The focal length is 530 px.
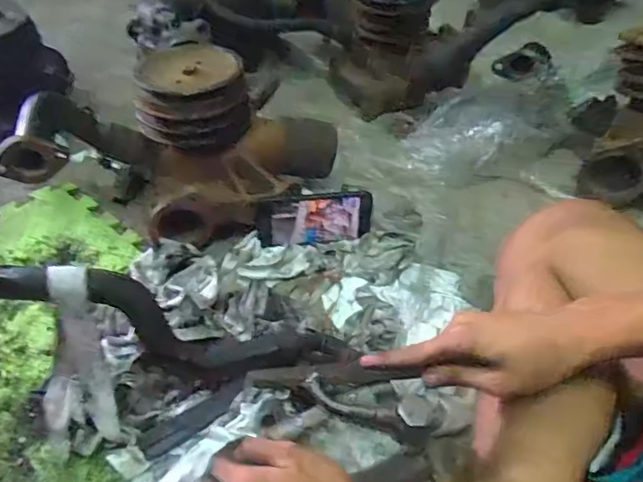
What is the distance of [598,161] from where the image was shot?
786mm

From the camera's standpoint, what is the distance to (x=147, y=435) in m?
0.53

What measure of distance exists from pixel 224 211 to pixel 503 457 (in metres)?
0.44

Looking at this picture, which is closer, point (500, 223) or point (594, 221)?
point (594, 221)

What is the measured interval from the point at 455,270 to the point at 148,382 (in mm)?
420

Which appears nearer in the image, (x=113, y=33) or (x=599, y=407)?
(x=599, y=407)

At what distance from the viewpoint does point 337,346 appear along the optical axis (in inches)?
22.48

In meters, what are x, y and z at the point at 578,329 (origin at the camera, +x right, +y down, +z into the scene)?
(0.202, 0.071, 0.443)

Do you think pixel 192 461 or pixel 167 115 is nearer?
pixel 192 461

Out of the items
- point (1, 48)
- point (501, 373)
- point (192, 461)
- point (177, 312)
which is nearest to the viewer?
point (501, 373)

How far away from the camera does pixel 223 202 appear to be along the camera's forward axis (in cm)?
70.5

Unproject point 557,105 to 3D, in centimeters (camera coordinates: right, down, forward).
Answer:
(36.2, -21.1, 86.7)

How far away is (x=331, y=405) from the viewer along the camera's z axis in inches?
17.77

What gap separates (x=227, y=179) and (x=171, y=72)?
159 millimetres

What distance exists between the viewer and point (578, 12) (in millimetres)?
1368

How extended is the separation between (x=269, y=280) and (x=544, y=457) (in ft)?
1.23

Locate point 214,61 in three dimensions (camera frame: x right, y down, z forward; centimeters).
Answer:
(-14.9, -24.8, 72.1)

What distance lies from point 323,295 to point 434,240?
0.18 metres

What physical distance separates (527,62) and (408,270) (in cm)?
32.9

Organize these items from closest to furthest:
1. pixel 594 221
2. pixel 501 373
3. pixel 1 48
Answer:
pixel 501 373
pixel 594 221
pixel 1 48

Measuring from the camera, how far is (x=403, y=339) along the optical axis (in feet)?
2.02

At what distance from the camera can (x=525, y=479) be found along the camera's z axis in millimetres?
445

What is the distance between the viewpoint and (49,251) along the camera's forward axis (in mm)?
713
